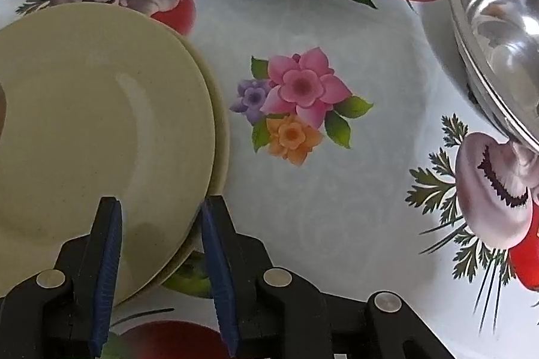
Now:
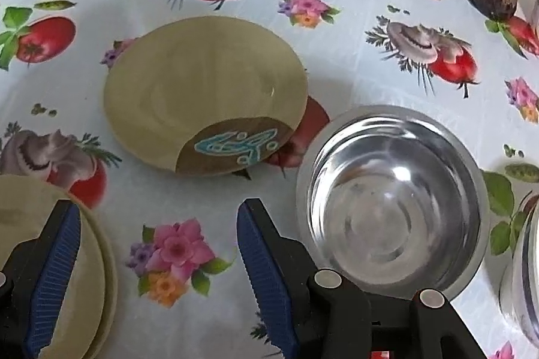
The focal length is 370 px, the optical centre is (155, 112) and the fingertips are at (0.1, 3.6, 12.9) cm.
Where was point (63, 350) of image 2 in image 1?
[152, 242]
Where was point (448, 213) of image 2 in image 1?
out of view
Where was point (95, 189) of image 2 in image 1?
[181, 18]
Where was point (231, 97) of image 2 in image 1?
out of view
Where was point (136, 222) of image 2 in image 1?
[242, 53]
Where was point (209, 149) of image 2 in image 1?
out of view
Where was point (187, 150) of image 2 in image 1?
out of view
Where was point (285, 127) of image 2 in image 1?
out of view
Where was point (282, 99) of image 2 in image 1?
out of view
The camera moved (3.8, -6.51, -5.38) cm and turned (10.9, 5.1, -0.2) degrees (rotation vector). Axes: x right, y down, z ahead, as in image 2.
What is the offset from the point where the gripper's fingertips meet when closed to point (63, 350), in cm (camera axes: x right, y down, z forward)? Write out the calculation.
Match in image 1: (152, 242)
Lens distortion: too large to triangulate
Depth ~ 17.5 cm
Right of the camera ~ -5.2 cm
Down from the camera ~ 13.6 cm
From the fingertips = (right, down, depth) - fingertips = (-5.2, 13.6, 17.5) - (0.1, 3.6, 12.9) = (-5.3, 10.0, 4.6) cm
Between the fingers? no
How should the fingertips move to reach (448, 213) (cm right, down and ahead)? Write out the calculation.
Match in image 1: out of view, so can't triangulate
Depth ~ 16.9 cm
Right of the camera ~ 18.2 cm
Down from the camera ~ 6.2 cm
From the fingertips = (right, down, depth) - fingertips = (18.2, 6.2, 16.9) - (0.1, 3.6, 12.9) = (18.1, 2.6, 4.0) cm
Between the fingers? no
